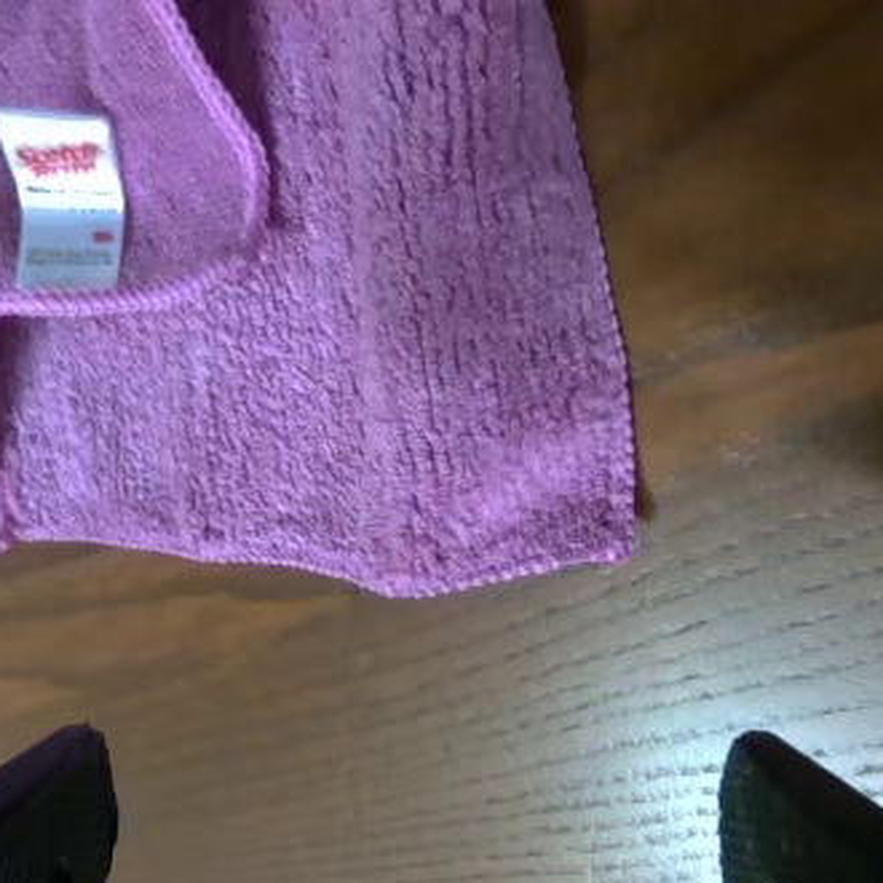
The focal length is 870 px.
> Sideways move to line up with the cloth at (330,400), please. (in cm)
1.6 cm to the left
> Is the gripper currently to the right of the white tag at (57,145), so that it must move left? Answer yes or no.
yes
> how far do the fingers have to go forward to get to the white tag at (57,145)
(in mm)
102 mm
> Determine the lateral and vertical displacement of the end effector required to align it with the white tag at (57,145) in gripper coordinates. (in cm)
6.7 cm to the left, 6.0 cm up
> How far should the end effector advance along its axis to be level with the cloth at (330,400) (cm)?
8.7 cm
